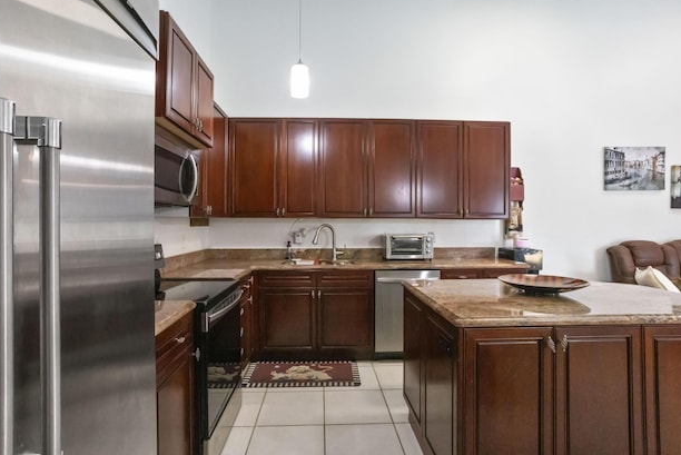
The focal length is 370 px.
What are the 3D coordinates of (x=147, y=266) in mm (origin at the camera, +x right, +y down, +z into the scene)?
(-459, 93, 883)

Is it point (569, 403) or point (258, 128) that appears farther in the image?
point (258, 128)

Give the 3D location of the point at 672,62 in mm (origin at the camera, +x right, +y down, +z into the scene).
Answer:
(3829, -1898, 4313)

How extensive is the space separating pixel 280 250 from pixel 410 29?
113 inches

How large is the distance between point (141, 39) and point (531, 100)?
4.40 metres

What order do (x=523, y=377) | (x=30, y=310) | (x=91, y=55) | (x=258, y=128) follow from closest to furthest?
(x=30, y=310) → (x=91, y=55) → (x=523, y=377) → (x=258, y=128)

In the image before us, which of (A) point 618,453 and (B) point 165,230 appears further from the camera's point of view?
(B) point 165,230

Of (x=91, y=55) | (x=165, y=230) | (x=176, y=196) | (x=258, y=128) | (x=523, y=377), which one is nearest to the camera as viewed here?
(x=91, y=55)

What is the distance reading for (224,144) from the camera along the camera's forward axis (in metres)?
3.67

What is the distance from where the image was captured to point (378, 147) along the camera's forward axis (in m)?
3.78

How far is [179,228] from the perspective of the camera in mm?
3275

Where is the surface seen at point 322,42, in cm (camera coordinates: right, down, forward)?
(-20, -204, 413)

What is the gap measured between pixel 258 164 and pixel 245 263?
40.1 inches

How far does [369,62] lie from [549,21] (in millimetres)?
2115

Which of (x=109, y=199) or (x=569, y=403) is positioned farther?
(x=569, y=403)

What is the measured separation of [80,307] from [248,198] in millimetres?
3189

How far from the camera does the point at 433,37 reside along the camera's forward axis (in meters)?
4.20

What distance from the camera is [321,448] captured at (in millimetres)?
2158

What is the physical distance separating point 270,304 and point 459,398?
2.26 meters

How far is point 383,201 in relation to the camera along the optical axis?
3.78 metres

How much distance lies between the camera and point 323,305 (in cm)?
347

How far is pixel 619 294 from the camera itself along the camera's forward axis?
6.31ft

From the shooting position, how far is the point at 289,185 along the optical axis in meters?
3.75
